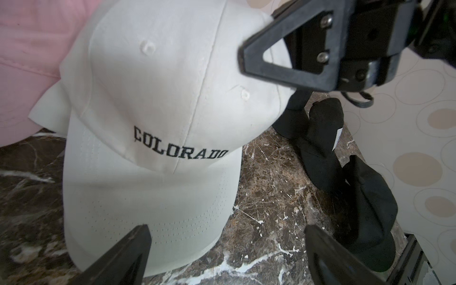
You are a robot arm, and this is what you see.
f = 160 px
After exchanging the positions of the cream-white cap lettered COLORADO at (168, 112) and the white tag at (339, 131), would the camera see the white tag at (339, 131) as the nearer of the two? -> yes
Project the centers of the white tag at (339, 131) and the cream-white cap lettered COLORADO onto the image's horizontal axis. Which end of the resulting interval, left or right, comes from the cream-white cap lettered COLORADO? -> left
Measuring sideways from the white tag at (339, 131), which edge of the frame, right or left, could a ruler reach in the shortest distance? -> right
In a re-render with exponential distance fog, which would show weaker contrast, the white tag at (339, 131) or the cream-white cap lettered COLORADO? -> the white tag
